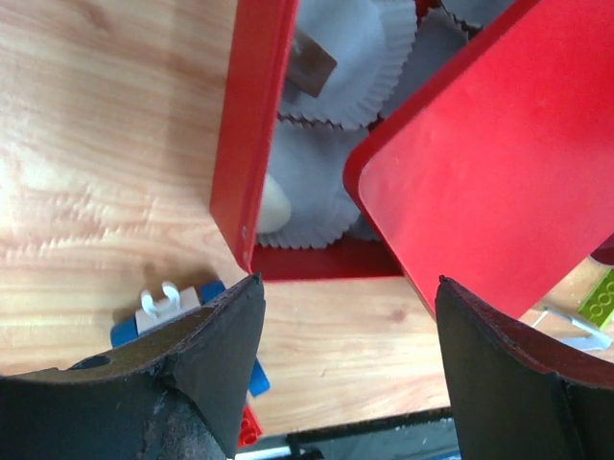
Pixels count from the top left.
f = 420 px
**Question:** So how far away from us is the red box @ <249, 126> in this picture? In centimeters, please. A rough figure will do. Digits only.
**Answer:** 17

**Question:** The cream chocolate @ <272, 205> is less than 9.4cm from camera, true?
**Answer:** no

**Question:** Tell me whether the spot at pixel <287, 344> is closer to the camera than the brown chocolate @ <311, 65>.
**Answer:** no

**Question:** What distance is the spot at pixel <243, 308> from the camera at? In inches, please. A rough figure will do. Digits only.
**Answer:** 5

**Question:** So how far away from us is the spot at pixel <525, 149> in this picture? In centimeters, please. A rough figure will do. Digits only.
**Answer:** 20

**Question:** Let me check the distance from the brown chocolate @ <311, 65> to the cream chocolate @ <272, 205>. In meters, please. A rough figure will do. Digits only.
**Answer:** 0.07

